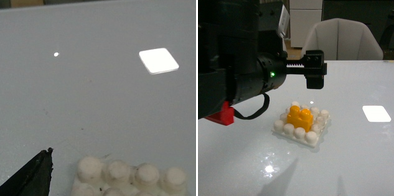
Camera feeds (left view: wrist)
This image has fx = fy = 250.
If I drew a straight line from the surface at <101, 152> to the surface at <122, 57>, how long would it be, in m? Use a full sentence. The surface at <101, 152> and the surface at <122, 57> are 0.208 m apart.
If I drew a straight line from the surface at <9, 116> to the surface at <145, 38>, how long would it be, in m? Use a full sentence. The surface at <9, 116> and the surface at <145, 38> are 0.304 m apart.
If I drew a straight line from the surface at <127, 170> to the surface at <66, 114>, how long would it be, in m? Use a full sentence. The surface at <127, 170> and the surface at <66, 114> are 0.131 m apart.
Which sits closer to the camera, the surface at <127, 170> or the surface at <101, 152>, in this frame? Use a full sentence. Of the surface at <127, 170> and the surface at <101, 152>, nearest the camera position is the surface at <127, 170>.
Distance of the surface at <145, 38> from the lens, in m? Use a full sentence. Seen from the camera, the surface at <145, 38> lies at a depth of 0.505 m.
Is the surface at <66, 114> more than 0.2 m from where the picture was taken? yep
Let me know the depth of the surface at <122, 57>. Use m. Use a full sentence. The picture puts the surface at <122, 57> at a depth of 0.459 m.
